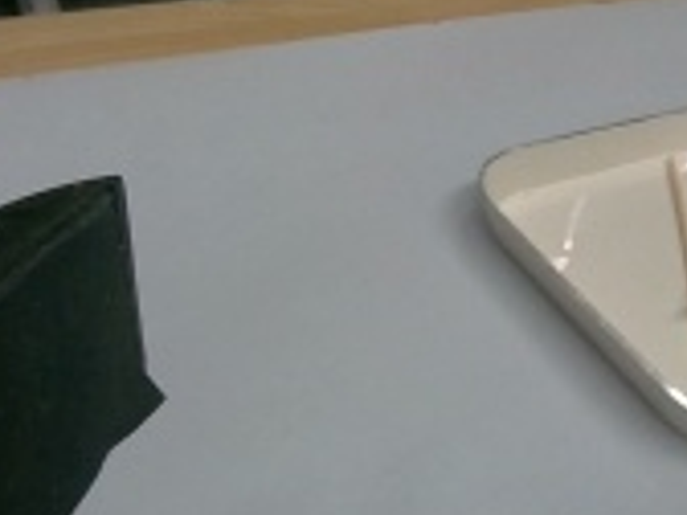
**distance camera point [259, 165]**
That's 35.7 centimetres.

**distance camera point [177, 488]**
That's 24.3 centimetres.

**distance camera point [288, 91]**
That's 40.0 centimetres.

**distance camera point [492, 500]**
That's 24.3 centimetres.

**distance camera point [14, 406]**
That's 7.3 centimetres.

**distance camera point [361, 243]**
That's 32.3 centimetres.

